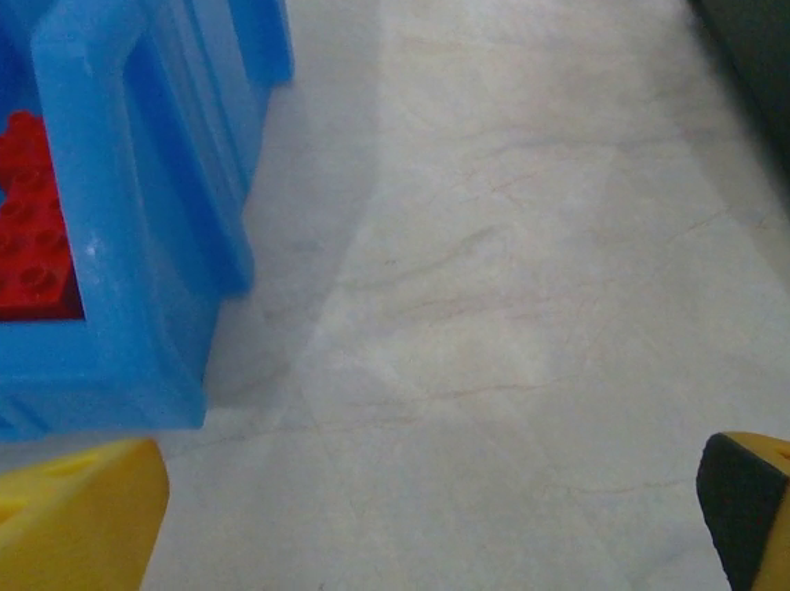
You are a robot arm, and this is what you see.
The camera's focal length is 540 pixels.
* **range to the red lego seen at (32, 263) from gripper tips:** 16.0 cm
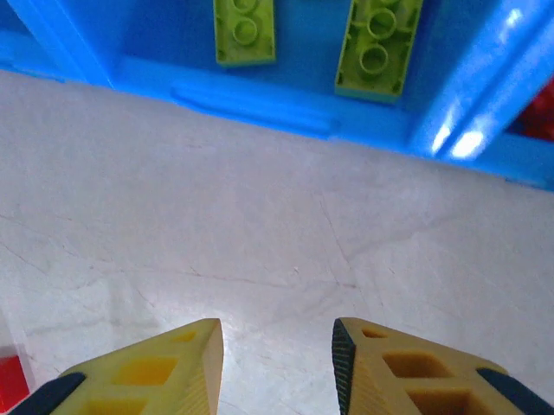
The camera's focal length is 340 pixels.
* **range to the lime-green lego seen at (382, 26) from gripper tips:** 14.8 cm
